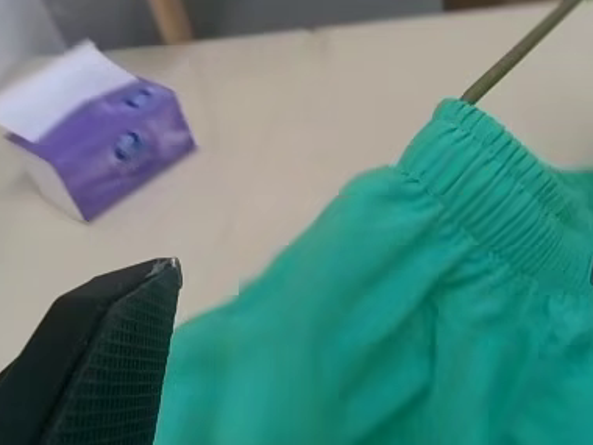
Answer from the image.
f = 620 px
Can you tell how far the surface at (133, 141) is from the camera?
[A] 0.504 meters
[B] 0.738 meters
A
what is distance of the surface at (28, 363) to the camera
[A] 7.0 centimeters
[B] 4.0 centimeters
A
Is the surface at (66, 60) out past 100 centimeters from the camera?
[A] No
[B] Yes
A
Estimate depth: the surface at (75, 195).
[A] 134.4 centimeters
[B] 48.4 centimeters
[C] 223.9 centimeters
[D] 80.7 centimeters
B
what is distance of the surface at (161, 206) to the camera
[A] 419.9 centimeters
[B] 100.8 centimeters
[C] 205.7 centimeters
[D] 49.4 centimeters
D
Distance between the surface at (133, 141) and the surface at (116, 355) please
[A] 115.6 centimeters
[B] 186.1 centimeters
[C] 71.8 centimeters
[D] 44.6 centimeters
D
